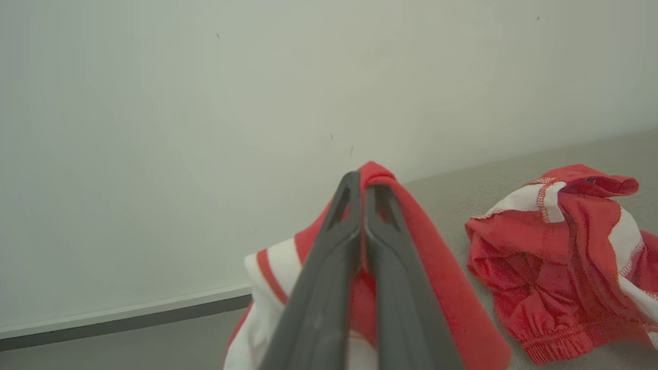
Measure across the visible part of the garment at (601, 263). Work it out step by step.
True span ≈ 12.4 cm
Endpoints: (594, 170), (608, 342)
Span in pixels = √((608 − 594)² + (342 − 170)²) = 173 px
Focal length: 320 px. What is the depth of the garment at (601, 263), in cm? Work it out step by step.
Depth = focal length × true span ÷ span in pixels = 320 × 12.4 ÷ 173 = 22.9 cm
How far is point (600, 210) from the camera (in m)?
0.224
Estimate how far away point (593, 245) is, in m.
0.211
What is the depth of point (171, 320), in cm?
73.0
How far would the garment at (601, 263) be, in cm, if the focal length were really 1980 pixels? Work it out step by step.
Depth = focal length × true span ÷ span in pixels = 1980 × 12.4 ÷ 173 = 141.9 cm
